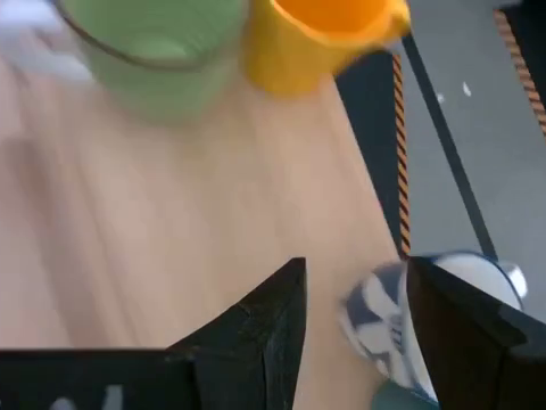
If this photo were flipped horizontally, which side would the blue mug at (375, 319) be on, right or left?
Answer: Left
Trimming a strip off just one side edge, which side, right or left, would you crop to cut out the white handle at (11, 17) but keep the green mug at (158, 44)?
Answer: Left
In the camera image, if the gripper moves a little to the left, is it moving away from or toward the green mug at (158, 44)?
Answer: Toward
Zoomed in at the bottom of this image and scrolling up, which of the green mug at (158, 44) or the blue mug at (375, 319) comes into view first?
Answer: The blue mug
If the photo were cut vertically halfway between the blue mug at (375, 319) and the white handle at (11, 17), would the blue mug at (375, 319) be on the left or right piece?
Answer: Right
